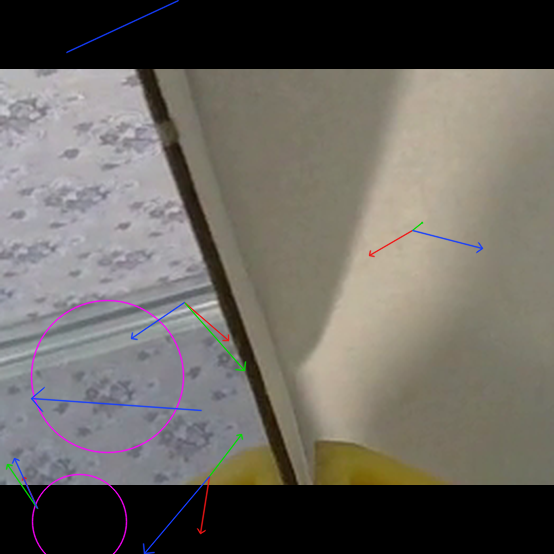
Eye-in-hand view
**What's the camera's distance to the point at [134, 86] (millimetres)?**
530 millimetres, roughly.

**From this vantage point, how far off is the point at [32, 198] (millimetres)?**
Looks like 621 millimetres.

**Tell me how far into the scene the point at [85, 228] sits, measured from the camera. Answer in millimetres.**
That's 678 millimetres.

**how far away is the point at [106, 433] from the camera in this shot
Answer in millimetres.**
The depth is 788 millimetres.

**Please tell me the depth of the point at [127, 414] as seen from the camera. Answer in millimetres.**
Maybe 791 millimetres.

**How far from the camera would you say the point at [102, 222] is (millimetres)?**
It's 673 millimetres away.

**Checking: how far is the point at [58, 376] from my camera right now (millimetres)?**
Close to 819 millimetres.

